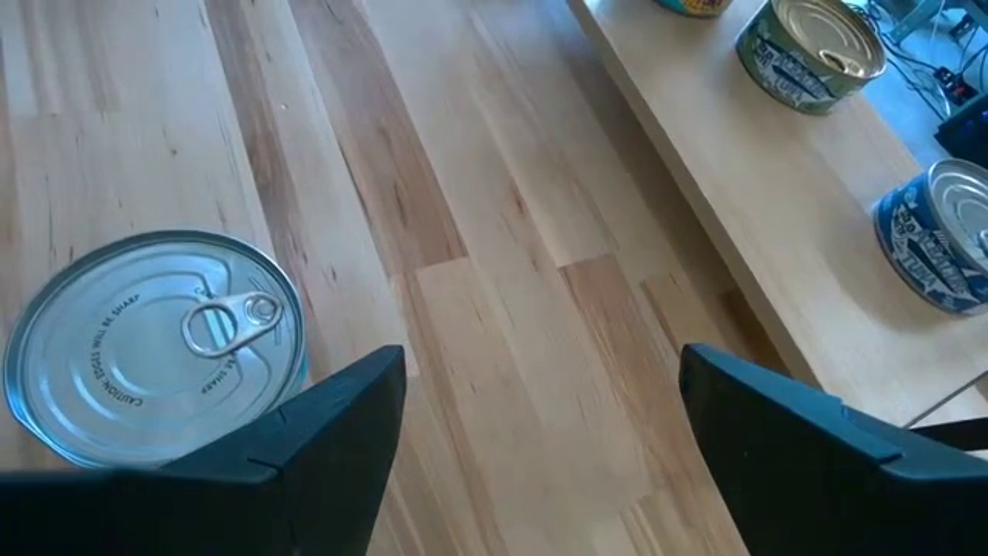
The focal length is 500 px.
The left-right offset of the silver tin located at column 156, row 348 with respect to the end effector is 12.8 centimetres left.
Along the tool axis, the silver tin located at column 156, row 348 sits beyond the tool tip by 5.3 centimetres.
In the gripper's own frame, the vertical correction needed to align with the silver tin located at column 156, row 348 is 2.5 centimetres down.
